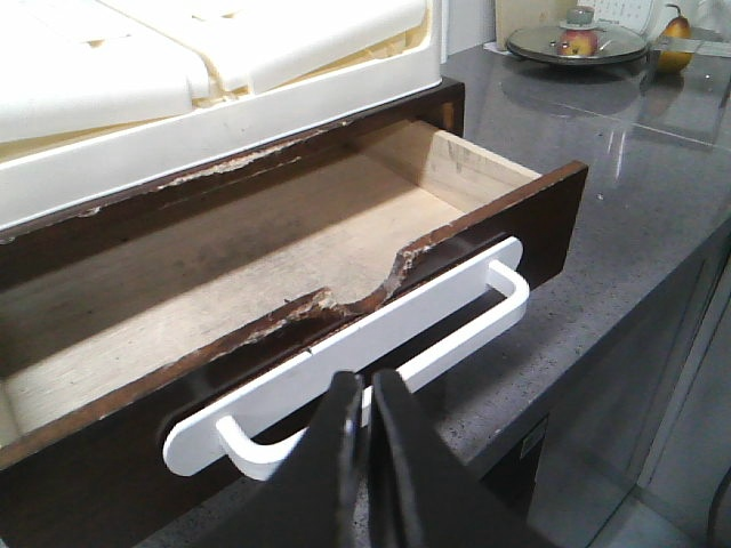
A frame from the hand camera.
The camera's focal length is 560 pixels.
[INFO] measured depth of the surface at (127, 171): 28cm
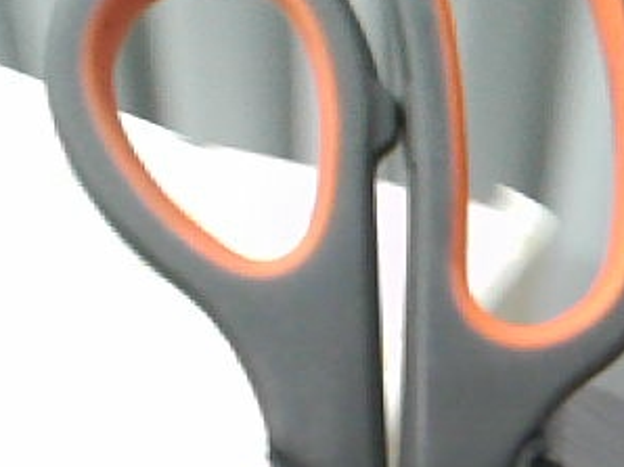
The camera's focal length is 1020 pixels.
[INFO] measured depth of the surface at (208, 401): 31cm
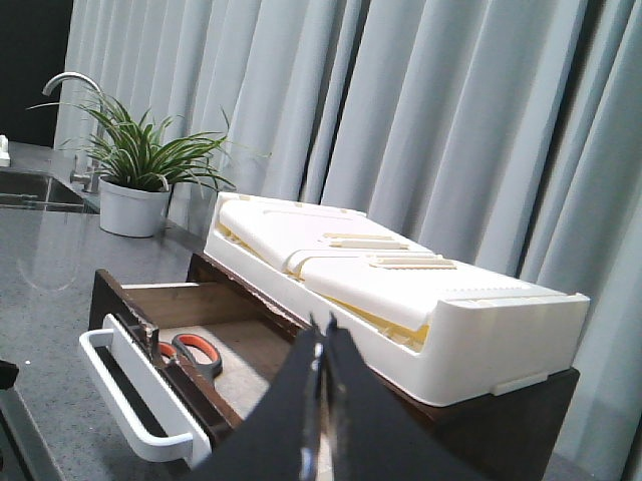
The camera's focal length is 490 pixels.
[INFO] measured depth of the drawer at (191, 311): 55cm
